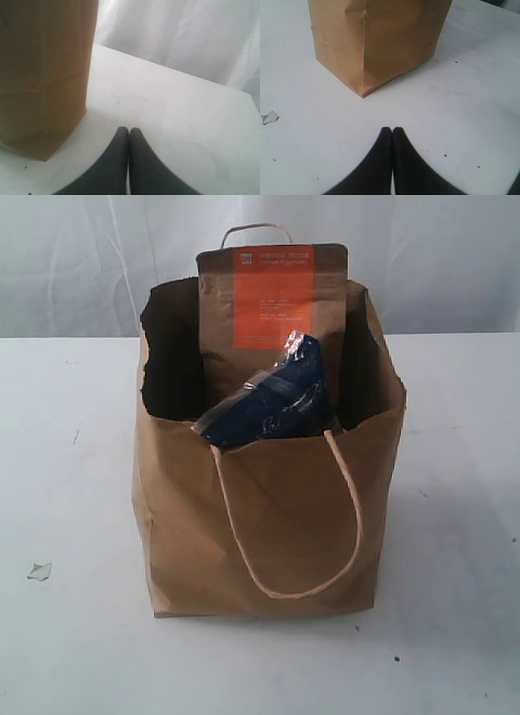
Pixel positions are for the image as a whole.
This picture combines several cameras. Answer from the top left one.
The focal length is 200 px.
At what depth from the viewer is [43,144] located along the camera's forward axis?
0.300m

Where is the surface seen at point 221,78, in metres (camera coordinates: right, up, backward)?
(0.333, 0.034, -0.732)

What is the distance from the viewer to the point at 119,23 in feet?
2.486

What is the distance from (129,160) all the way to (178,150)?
303 mm

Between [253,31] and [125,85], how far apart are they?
0.448 metres

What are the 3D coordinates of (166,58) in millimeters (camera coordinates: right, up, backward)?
(138, 113, -761)

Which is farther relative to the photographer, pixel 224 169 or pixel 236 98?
pixel 236 98

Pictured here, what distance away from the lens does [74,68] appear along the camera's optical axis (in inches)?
11.10

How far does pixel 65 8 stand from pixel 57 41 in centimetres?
3.9

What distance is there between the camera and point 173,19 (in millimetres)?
692

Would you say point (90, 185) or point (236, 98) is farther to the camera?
point (236, 98)

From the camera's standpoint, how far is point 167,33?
2.360 feet

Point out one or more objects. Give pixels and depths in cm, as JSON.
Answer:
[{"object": "white cloth backdrop", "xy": [182, 36], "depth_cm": 70.8}]

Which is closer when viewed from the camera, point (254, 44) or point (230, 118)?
point (230, 118)

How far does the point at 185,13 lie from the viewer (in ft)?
2.203

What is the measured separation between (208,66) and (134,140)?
0.698m

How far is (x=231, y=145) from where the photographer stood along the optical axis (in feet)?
1.359

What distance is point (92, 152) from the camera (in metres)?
0.336
